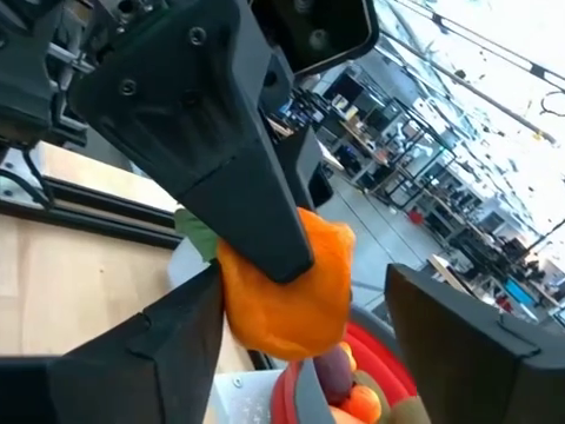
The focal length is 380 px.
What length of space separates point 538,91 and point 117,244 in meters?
4.680

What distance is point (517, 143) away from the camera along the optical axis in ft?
14.690

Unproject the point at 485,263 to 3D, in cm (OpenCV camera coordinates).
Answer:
(129.6, 32.8, 245.8)

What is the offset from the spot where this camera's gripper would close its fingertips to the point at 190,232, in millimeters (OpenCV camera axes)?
(-114, 5, 325)

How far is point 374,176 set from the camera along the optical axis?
17.467 ft

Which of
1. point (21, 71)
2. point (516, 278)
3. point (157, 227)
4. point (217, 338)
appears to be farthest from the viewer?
point (516, 278)

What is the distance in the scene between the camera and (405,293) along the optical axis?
0.093 m

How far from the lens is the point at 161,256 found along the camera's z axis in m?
0.570

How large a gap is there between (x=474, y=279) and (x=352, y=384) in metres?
2.480

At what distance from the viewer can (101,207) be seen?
532 mm

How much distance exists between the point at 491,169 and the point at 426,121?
3.296 feet

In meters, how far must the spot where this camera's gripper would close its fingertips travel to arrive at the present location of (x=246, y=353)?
0.484

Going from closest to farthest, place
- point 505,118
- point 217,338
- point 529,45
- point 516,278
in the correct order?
point 217,338 < point 516,278 < point 529,45 < point 505,118

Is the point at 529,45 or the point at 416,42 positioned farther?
the point at 416,42

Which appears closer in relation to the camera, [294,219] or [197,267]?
[294,219]

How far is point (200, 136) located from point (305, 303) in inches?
2.09

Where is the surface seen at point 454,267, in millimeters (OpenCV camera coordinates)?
(1138, 371, 2540)

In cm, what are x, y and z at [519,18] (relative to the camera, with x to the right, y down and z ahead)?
(236.3, -193.3, 383.5)

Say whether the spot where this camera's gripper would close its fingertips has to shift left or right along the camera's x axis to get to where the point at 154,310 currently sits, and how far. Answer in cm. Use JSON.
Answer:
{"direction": "left", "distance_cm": 3.2}

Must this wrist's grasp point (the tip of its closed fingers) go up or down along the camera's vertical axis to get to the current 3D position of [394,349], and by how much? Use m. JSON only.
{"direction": "down", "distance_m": 0.119}

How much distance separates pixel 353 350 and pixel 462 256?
2.523m

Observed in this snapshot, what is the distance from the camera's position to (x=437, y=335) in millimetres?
80

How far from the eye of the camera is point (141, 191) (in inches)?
25.16

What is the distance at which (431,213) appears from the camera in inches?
198.53

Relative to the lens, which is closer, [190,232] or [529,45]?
[190,232]

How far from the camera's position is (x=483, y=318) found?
7.2 cm

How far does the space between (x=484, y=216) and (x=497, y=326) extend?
5.290 m
